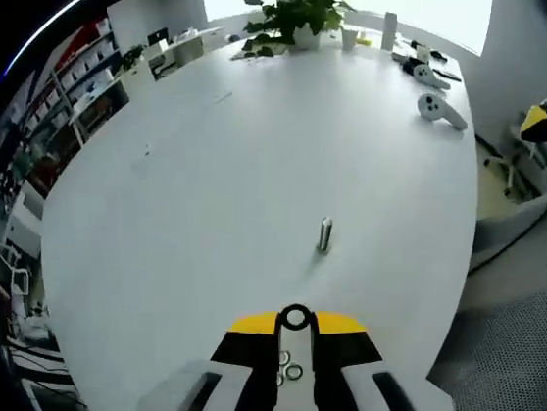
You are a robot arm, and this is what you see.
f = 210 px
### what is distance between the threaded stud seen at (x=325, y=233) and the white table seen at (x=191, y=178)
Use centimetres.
Approx. 23.4cm.

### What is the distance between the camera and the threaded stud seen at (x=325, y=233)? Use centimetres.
Approx. 18.4cm.

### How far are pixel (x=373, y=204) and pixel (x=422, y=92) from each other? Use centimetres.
Approx. 46.5cm.

